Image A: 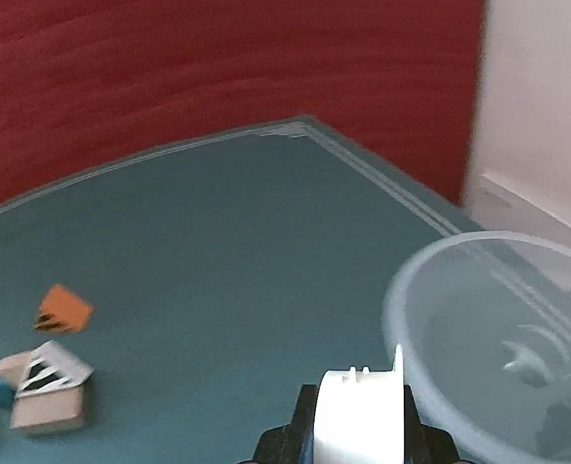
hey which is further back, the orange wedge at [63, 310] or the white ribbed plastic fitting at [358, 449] The orange wedge.
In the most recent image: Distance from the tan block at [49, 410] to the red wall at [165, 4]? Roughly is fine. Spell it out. Twenty-two inches.
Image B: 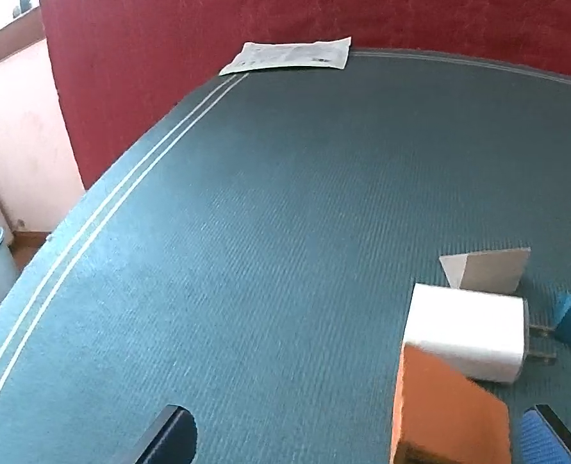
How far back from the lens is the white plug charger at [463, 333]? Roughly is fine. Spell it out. Five inches.
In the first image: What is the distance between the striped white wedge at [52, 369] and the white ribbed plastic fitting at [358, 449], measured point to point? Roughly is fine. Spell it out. Nine inches.
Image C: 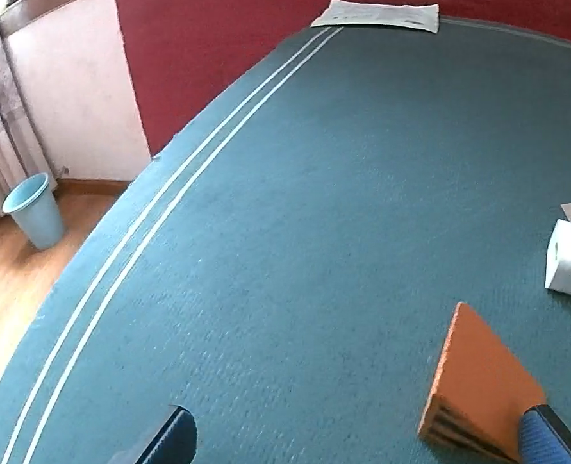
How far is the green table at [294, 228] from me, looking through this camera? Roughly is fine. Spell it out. Eight inches.
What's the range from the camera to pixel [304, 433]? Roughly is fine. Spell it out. Five inches.
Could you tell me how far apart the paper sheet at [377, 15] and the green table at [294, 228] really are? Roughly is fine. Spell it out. Fifteen inches.
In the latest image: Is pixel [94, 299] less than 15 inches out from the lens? Yes.
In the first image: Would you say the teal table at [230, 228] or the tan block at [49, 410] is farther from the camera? The teal table.
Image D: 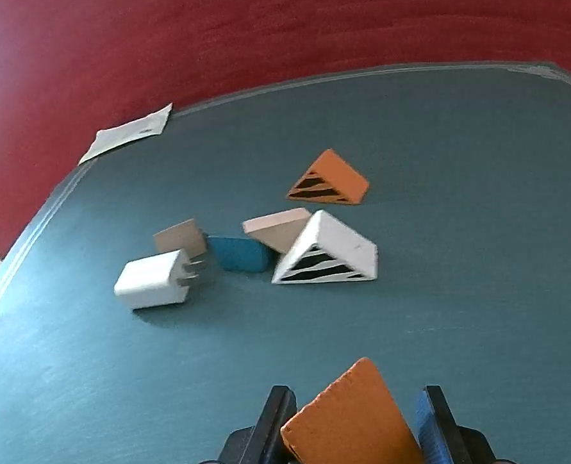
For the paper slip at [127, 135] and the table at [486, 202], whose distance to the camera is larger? The paper slip.
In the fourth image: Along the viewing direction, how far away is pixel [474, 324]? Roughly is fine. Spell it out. Six inches.
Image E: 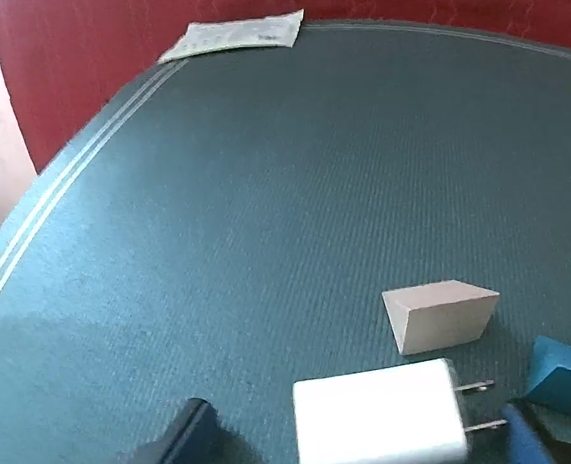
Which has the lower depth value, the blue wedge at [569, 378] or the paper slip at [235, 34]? The blue wedge.
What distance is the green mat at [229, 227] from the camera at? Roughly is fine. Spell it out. Seven inches.
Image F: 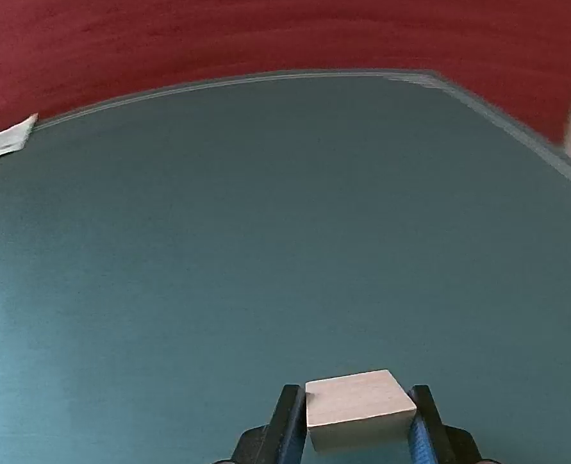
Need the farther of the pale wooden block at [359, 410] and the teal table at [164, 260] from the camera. The teal table.
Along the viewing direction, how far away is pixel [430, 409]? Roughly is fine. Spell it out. Three inches.
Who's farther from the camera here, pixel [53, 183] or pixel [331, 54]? Pixel [331, 54].
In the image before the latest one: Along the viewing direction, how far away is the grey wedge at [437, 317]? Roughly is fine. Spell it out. Four inches.
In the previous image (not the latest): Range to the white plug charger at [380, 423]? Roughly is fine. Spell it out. Three inches.
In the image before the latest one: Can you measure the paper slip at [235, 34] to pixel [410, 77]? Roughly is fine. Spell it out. Eight inches.
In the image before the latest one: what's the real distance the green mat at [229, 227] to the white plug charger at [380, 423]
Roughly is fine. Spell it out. Four inches.
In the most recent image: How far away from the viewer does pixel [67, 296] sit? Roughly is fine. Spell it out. Eight inches.
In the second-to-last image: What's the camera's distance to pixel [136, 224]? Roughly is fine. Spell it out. Seven inches.
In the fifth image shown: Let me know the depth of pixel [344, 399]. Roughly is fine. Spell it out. Four inches.
